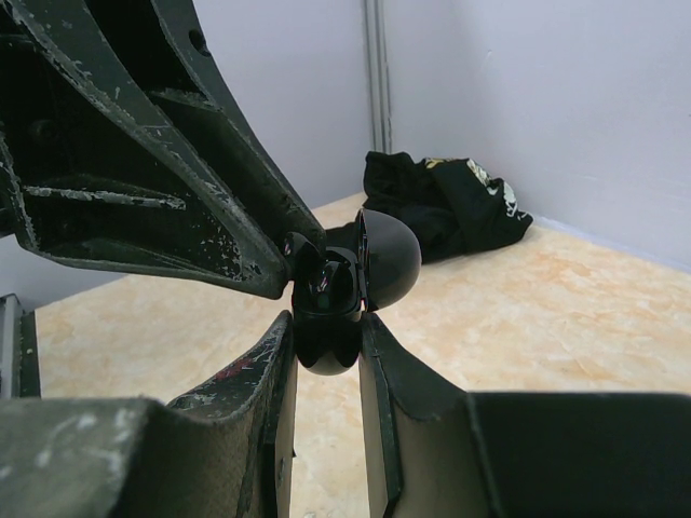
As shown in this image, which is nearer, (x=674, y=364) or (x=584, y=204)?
(x=674, y=364)

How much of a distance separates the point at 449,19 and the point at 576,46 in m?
0.234

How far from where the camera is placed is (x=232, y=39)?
70.2 centimetres

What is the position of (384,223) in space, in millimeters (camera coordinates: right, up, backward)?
(12, 12, -127)

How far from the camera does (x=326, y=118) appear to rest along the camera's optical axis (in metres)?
0.852

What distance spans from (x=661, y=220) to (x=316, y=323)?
1.992 ft

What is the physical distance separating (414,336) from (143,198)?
15.63 inches

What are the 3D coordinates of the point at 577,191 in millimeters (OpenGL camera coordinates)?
(349, 107, -632)

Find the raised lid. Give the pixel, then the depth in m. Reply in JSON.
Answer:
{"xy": [389, 254], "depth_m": 0.117}

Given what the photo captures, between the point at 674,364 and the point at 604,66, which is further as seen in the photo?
the point at 604,66

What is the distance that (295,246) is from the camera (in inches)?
4.83

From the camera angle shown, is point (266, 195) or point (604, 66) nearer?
point (266, 195)

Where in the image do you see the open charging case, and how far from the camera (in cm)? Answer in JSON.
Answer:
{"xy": [325, 350], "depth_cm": 12.0}

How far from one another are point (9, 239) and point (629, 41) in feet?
2.925

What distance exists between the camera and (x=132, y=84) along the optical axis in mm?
110

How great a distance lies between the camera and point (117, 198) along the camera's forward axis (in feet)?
0.394

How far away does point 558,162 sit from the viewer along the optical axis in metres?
0.641

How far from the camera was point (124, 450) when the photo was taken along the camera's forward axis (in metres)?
0.033

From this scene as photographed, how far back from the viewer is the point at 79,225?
5.25 inches
